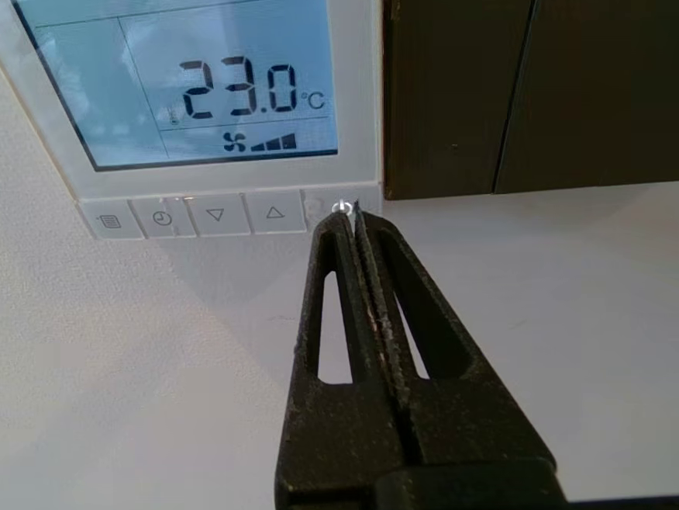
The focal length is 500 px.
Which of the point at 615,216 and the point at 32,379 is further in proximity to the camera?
the point at 32,379

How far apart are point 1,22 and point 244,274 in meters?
0.105

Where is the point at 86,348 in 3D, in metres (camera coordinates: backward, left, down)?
(-0.209, 0.111, 0.041)

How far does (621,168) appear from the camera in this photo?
13.7cm

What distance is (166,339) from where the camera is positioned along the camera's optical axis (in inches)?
8.07

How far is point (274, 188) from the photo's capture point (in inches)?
5.09

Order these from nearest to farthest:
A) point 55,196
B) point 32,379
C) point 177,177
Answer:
point 177,177 → point 55,196 → point 32,379

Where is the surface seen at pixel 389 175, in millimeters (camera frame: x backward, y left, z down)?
(-134, -13, -21)

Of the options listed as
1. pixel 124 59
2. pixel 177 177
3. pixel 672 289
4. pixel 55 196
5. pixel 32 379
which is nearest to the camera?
pixel 124 59

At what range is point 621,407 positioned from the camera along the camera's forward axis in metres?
0.239

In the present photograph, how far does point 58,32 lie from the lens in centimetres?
10.0

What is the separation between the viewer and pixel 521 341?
0.206 m

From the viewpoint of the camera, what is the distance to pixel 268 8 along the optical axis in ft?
0.323

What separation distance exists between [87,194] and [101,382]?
13.1 cm

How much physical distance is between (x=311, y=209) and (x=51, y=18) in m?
0.073

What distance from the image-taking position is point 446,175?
0.444ft

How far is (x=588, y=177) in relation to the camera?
139 millimetres

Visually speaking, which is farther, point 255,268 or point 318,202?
point 255,268

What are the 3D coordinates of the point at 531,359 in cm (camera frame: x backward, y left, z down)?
(-21.4, -7.7, 4.3)

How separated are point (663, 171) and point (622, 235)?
1.35 inches

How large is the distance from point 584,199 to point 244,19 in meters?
0.114

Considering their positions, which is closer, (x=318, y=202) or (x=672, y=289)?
(x=318, y=202)
